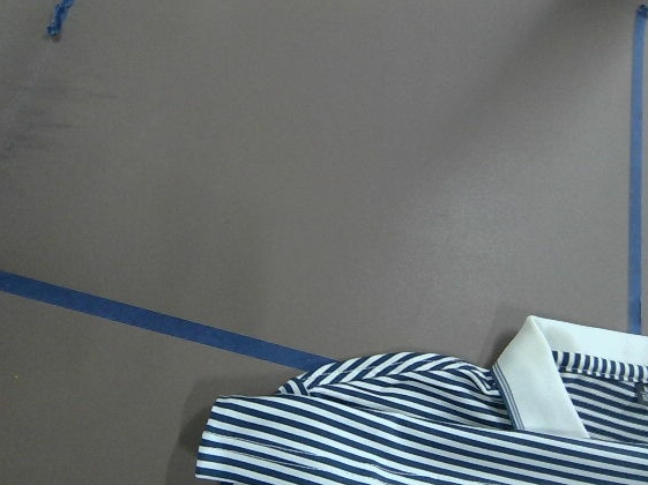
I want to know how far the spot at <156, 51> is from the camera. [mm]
Roughly 333mm
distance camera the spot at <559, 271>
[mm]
Roughly 343mm
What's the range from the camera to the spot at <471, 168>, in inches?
Roughly 14.0in
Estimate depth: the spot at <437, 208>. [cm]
Roughly 33.9cm
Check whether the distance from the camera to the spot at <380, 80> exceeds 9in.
Yes
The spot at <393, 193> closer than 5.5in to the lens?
No
